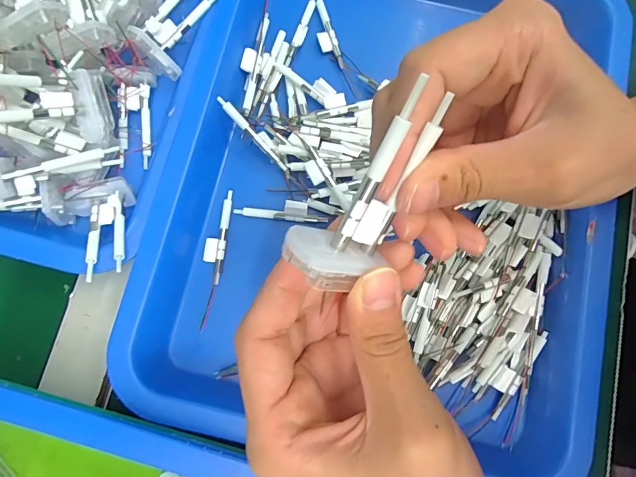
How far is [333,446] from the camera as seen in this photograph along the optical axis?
13.1 centimetres

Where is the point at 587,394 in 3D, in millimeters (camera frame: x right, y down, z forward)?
(150, 86, 233)

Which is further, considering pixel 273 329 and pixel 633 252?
pixel 633 252

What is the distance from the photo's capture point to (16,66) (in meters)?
0.23

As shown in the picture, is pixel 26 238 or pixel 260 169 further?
pixel 260 169

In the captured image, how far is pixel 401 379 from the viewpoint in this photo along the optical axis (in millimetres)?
127

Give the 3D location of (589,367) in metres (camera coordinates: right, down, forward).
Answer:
(0.153, 0.072, 0.237)

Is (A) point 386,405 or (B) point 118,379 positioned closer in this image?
(A) point 386,405

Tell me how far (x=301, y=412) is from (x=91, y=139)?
0.19 m

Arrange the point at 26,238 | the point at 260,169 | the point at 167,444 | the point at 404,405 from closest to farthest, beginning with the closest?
the point at 404,405
the point at 167,444
the point at 26,238
the point at 260,169

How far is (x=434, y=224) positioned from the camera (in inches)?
5.87

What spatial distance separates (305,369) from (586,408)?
176mm

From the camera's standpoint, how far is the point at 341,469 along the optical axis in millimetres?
128

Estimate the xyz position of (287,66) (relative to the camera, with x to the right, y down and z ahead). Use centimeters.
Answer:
(-2.1, -11.8, 28.8)

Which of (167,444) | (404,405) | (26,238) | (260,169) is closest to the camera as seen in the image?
(404,405)

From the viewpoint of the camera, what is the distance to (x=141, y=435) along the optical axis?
0.677ft

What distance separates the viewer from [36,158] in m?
0.23

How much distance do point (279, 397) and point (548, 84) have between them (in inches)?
5.18

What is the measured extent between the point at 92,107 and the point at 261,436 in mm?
192

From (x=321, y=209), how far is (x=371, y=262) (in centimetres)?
13.7

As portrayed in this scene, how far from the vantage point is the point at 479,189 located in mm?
135

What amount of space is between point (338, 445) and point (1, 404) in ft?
0.59

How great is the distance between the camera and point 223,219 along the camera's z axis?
0.873 ft
